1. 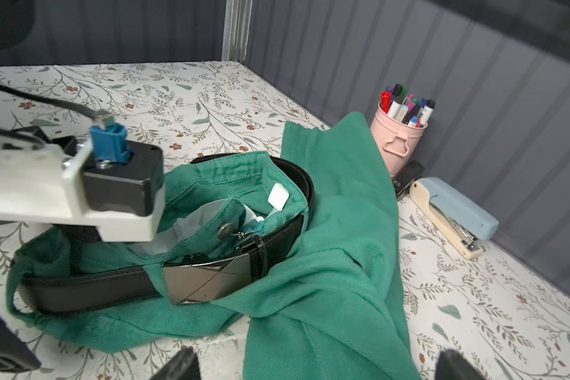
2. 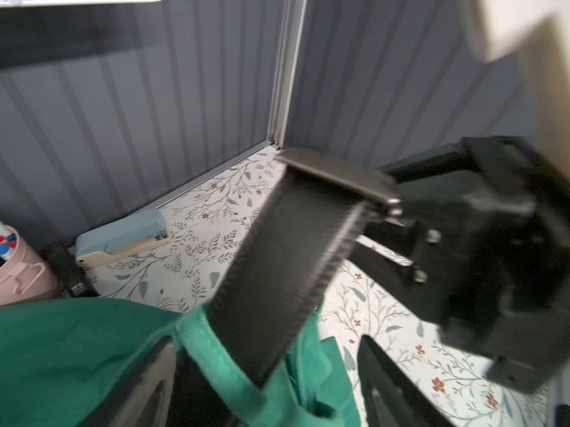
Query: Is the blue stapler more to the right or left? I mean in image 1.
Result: right
